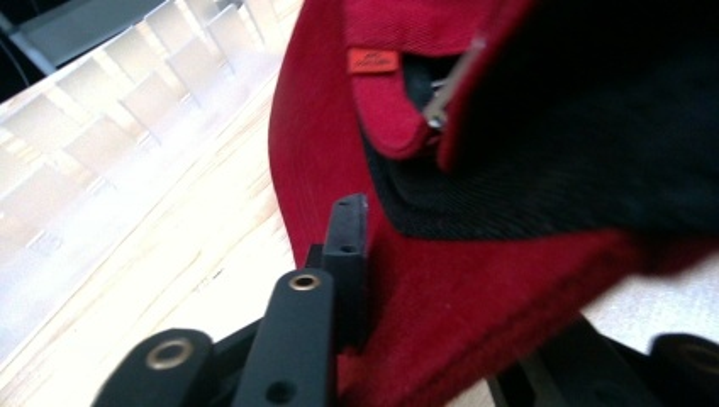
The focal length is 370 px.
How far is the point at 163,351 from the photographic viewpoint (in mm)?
58

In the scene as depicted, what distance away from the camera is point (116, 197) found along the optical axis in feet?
0.715

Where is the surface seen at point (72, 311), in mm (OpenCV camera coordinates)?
(-165, 60, 207)

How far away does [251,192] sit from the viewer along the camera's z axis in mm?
237

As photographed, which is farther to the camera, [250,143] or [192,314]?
[250,143]

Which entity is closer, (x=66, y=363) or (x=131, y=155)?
(x=66, y=363)

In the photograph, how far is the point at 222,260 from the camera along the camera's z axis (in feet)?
0.689

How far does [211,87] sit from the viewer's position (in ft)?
0.839

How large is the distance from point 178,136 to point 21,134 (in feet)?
0.288

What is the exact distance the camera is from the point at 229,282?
0.201 metres

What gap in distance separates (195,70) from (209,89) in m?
0.016

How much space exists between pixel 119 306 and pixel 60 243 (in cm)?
4.6

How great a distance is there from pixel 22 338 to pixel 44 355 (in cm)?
1.8

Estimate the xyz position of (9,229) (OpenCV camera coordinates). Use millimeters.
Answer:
(-172, 12, 177)

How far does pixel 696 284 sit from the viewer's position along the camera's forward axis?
0.159 metres

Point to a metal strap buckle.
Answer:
(450,83)

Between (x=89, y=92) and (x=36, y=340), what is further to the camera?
(x=89, y=92)

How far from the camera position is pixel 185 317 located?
19.3 centimetres
